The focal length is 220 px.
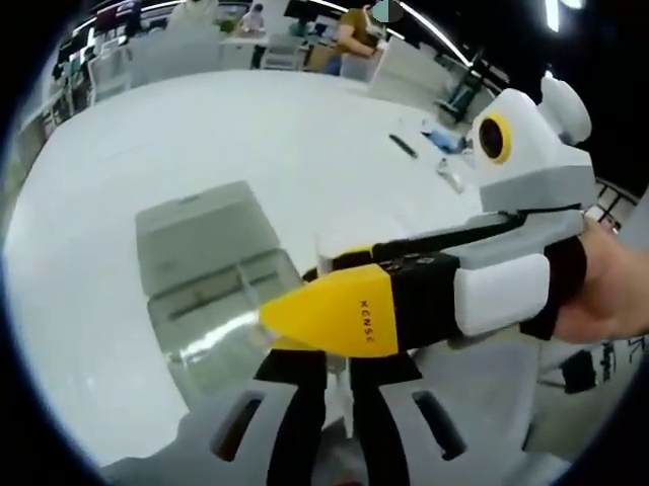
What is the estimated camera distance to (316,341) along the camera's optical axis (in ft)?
0.20

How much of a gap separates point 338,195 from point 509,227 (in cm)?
30.6

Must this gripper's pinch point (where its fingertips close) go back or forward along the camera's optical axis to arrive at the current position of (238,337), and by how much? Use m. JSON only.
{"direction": "forward", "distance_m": 0.073}

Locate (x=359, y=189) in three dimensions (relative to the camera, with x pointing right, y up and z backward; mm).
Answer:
(50, 89, -407)

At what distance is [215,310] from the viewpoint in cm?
20.4

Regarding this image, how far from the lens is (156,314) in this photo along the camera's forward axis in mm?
153

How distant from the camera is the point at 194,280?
0.18 meters

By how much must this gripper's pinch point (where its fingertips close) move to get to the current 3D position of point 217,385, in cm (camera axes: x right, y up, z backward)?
(-11.6, -10.2, -3.2)

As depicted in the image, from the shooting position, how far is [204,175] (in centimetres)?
30.7

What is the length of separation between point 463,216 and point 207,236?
578mm

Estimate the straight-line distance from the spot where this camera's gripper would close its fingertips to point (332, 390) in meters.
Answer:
0.14

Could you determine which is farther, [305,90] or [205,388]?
[305,90]

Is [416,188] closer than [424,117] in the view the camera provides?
Yes

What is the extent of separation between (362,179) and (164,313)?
1.341ft

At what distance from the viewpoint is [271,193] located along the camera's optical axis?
0.33 metres

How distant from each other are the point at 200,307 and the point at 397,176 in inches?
18.67

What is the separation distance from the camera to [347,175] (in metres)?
0.42

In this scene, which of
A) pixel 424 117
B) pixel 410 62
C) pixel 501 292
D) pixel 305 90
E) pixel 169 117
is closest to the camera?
pixel 501 292

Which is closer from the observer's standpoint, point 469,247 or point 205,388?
point 469,247

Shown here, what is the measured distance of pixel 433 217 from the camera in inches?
17.44

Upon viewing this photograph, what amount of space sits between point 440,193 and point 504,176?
488 mm

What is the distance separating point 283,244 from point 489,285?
262mm

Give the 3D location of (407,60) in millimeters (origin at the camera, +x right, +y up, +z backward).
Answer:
(389, 929, -805)

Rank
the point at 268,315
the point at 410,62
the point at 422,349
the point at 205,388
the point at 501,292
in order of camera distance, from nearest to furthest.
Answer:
the point at 501,292 < the point at 268,315 < the point at 205,388 < the point at 422,349 < the point at 410,62

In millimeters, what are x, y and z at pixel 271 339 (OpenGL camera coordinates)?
(-67, -113, -208)

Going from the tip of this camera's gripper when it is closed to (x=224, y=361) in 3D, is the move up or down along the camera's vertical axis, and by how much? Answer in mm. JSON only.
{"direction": "down", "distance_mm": 81}

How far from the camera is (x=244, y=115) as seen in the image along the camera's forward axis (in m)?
0.46
